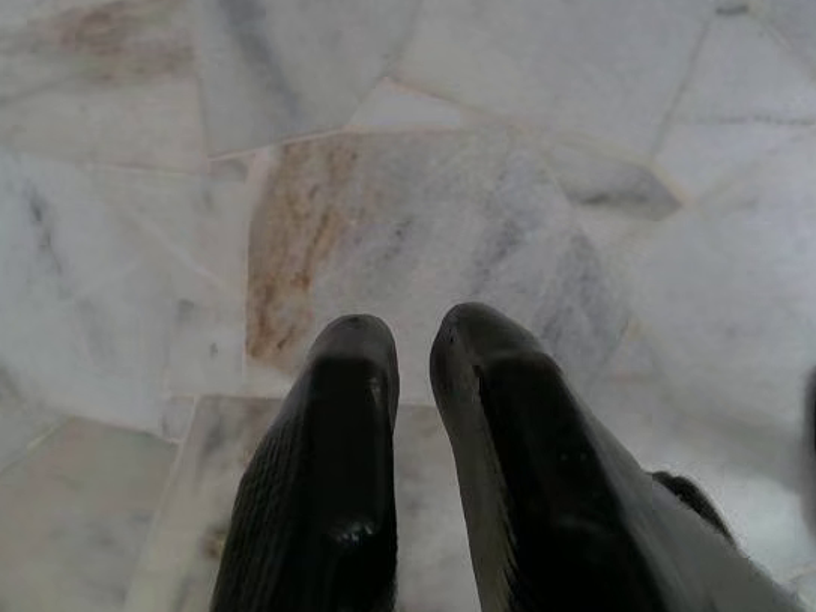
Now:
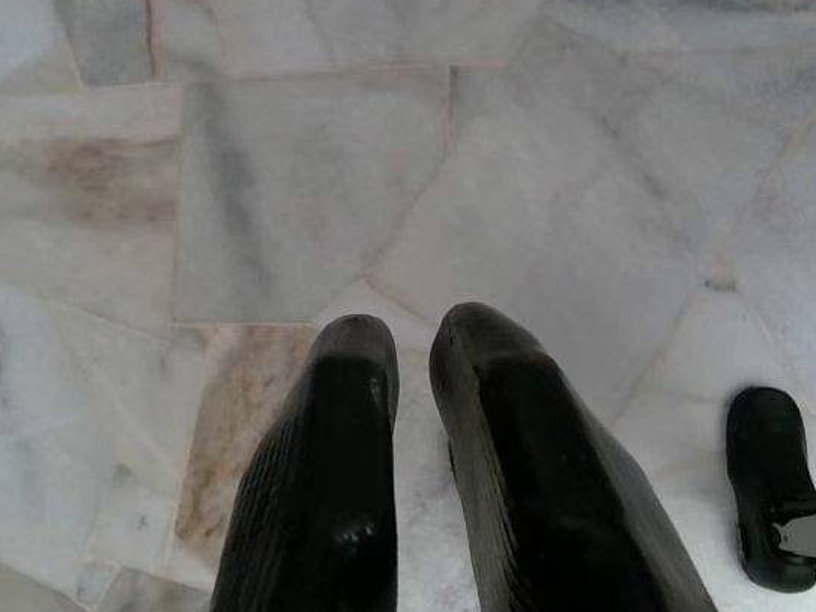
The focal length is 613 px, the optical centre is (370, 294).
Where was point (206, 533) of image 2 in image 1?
[278, 344]
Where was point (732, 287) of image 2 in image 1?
[744, 11]
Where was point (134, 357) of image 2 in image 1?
[177, 197]
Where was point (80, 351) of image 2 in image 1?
[123, 204]
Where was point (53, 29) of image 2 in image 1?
out of view
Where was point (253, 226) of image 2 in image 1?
[271, 52]
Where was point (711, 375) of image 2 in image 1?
[737, 94]
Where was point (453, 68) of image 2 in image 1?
out of view
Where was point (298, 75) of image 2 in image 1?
out of view
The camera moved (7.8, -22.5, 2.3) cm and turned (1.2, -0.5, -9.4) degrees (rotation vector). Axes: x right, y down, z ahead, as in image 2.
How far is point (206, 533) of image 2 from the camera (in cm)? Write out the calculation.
Same point in image 1: (278, 344)
Lens distortion: small
Corrected for the turn = (278, 344) rotated by (-1.2, 0.5, 9.4) degrees = (275, 342)
Parallax in y = 342 − 533 = -191 px
Pixels from centre = 342 − 294 = 48 px
Depth = (focal length × move down − pixels from centre × move ahead) ÷ parallax = (613 × (-22.5) − 48 × 2.3) ÷ (-191) = (-13792.5 − 110.4) ÷ (-191) = -13902.9 ÷ (-191) = 72.8 cm
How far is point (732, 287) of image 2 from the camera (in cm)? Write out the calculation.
Same point in image 1: (744, 11)
Lens distortion: small
Corrected for the turn = (744, 11) rotated by (-1.2, 0.5, 9.4) degrees = (788, 90)
Parallax in y = 90 − 287 = -197 px
Pixels from centre = 90 − 294 = -204 px
Depth = (focal length × move down − pixels from centre × move ahead) ÷ parallax = (613 × (-22.5) − (-204) × 2.3) ÷ (-197) = (-13792.5 − (-469.2)) ÷ (-197) = -13323.3 ÷ (-197) = 67.6 cm
